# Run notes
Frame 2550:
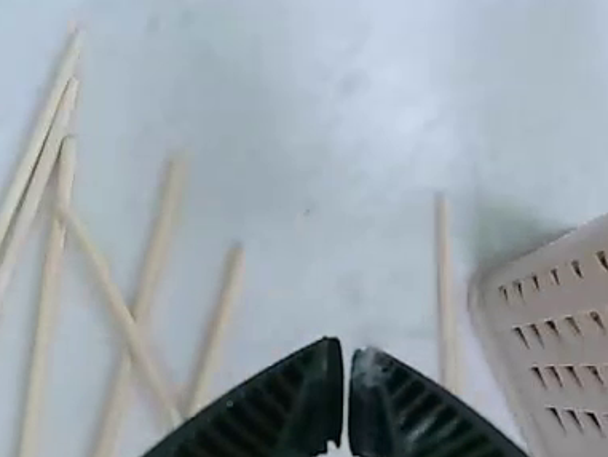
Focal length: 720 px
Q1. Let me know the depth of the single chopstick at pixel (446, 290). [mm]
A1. 292 millimetres

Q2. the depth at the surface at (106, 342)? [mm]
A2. 276 millimetres

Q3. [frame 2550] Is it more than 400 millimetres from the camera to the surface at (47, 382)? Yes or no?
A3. No

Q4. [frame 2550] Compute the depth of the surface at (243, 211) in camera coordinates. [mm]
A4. 293 millimetres

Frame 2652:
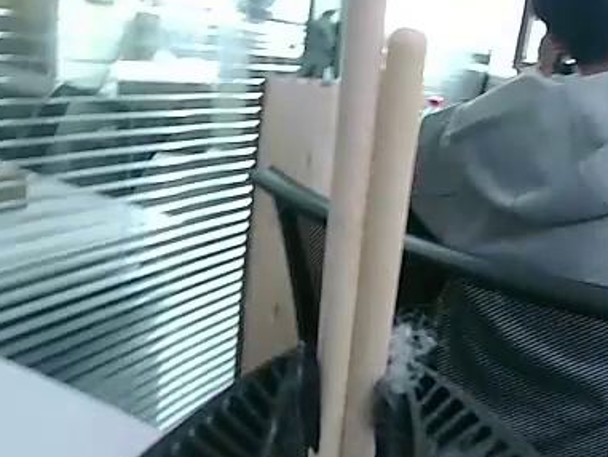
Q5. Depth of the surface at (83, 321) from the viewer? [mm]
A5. 1137 millimetres

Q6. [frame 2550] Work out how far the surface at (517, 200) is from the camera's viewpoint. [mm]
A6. 311 millimetres

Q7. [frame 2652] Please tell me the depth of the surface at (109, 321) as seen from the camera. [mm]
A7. 1177 millimetres

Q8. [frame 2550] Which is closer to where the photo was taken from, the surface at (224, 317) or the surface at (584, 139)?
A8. The surface at (224, 317)

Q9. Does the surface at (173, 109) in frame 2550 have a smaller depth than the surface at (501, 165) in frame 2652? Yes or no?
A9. Yes

